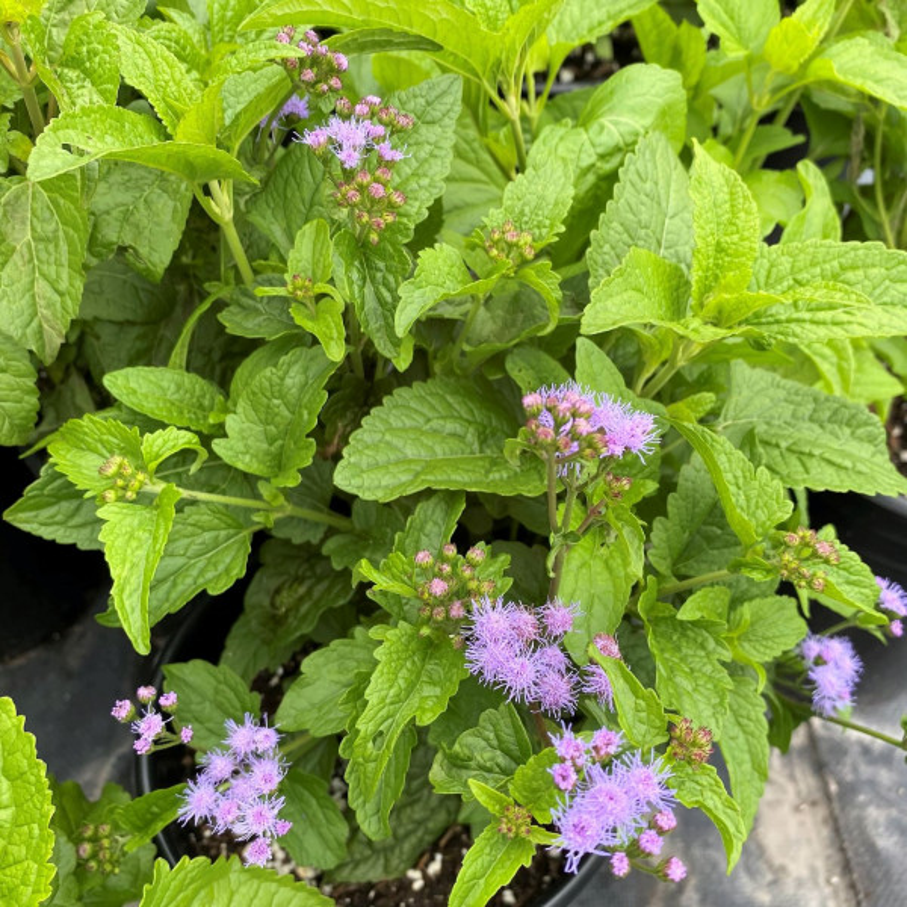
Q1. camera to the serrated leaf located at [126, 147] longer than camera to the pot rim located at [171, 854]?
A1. No

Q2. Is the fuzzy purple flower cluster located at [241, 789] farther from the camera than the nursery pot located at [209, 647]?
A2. No

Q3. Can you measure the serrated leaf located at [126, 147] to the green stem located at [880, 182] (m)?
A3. Best guess: 0.326 m.

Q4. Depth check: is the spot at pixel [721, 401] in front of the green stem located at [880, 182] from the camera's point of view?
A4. Yes

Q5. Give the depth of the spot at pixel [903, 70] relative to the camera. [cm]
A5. The camera is 49.5 cm from the spot at pixel [903, 70].

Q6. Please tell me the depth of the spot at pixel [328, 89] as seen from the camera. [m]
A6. It's about 0.432 m away.

